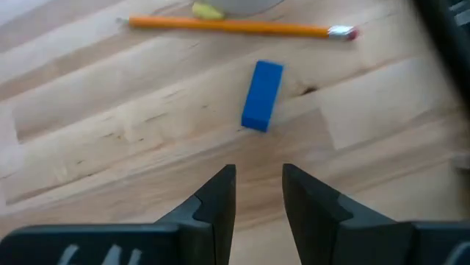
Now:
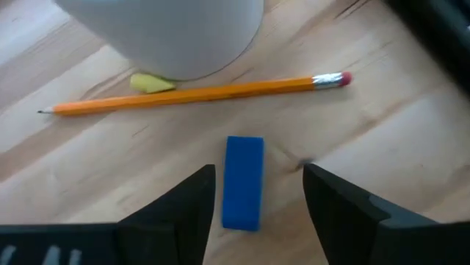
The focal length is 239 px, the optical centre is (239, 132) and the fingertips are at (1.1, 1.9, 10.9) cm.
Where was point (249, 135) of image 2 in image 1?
[273, 62]
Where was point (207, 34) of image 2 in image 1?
out of view
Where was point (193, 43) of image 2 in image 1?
out of view
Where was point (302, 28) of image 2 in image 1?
out of view
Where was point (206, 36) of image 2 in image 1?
out of view
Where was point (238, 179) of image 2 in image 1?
[259, 90]
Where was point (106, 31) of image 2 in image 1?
out of view
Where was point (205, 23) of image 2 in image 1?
out of view
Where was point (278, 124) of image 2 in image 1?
[296, 58]
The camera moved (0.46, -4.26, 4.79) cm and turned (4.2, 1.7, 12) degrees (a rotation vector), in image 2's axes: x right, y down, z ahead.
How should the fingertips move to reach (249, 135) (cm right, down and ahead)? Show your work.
In image 1: (273, 62)
Lens distortion: small
Corrected for the turn = (273, 62) rotated by (-4.2, -1.7, -12) degrees = (252, 76)
Shift in y = 76 - 135 = -59 px
Pixels from centre = 76 - 132 = -56 px
Depth = (focal length · move down - pixels from centre · move ahead) / shift = (239 · (-4.26) - (-56) · 4.79) / (-59) = (-1018.14 - (-268.24)) / (-59) = -749.9 / (-59) = 12.7 cm
Right of the camera = (x - centre x) · depth / focal length = (249 - 239) · 12.7 / 239 = 0.5 cm
Down from the camera = (y - centre y) · depth / focal length = (135 - 132) · 12.7 / 239 = 0.2 cm
Offset = (right, down, depth) - fingertips = (0.5, 0.2, 12.7) - (1.1, 1.9, 10.9) = (-0.6, -1.7, 1.8) cm
If I closed now, would that point be between the fingertips? no
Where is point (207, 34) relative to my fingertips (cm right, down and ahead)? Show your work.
In image 1: out of view, so can't triangulate
Depth by eye ≈ 10.4 cm
Right of the camera = (x - centre x) · depth / focal length = (207 - 239) · 10.4 / 239 = -1.4 cm
Down from the camera = (y - centre y) · depth / focal length = (34 - 132) · 10.4 / 239 = -4.3 cm
Offset = (right, down, depth) - fingertips = (-1.4, -4.3, 10.4) - (1.1, 1.9, 10.9) = (-2.5, -6.2, -0.5) cm
If I closed now, would that point be between the fingertips? no
